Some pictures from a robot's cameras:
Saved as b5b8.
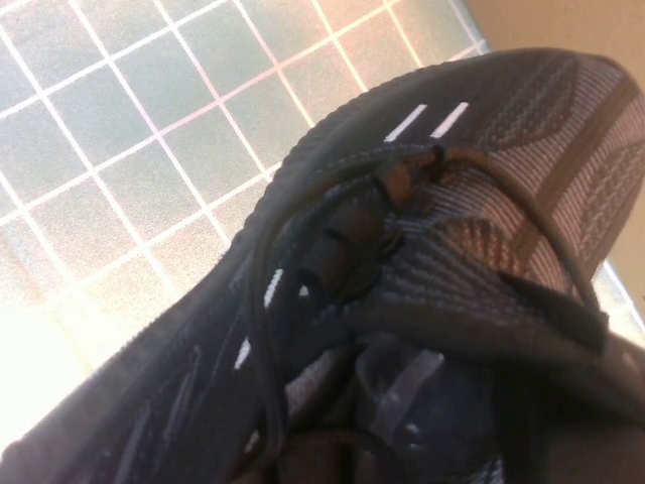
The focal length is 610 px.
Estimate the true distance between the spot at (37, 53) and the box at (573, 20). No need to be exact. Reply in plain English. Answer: Approximately 28 cm.
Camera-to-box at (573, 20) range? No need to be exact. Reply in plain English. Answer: Maybe 31 cm.
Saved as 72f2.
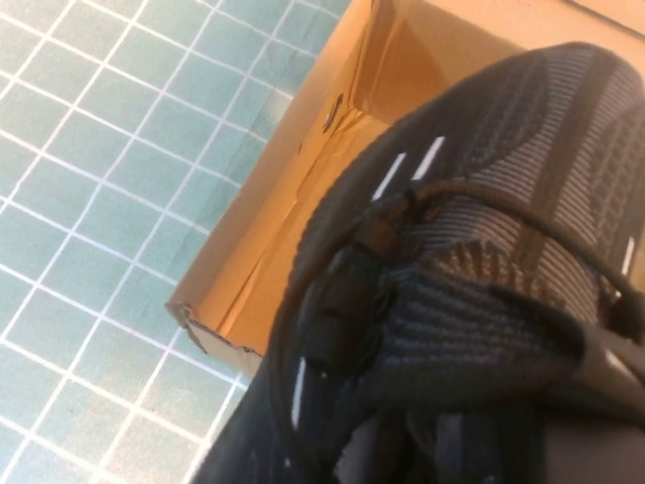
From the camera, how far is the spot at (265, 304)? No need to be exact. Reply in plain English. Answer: It's roughly 40 cm from the lens.
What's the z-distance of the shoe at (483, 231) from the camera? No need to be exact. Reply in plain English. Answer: I'd say 15 cm.
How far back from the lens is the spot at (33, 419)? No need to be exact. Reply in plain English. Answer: Around 38 cm.
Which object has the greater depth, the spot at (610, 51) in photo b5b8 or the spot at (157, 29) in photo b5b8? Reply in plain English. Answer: That's the spot at (157, 29) in photo b5b8.
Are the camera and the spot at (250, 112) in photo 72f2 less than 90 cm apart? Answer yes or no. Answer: yes
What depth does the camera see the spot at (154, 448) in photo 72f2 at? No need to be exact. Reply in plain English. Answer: Somewhere near 38 cm.
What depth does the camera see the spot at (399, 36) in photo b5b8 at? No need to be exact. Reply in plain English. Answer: The depth is 38 cm.
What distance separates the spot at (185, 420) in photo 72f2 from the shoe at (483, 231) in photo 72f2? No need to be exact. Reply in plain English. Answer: 28 cm
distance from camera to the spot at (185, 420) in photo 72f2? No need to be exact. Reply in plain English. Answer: The spot at (185, 420) in photo 72f2 sits about 38 cm away.
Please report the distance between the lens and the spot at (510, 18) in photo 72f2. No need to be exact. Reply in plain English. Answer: The depth is 33 cm.
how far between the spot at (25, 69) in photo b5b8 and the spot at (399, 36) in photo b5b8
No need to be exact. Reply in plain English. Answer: ~22 cm
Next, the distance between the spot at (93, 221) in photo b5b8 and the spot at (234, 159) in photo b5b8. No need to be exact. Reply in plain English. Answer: My estimate is 8 cm.
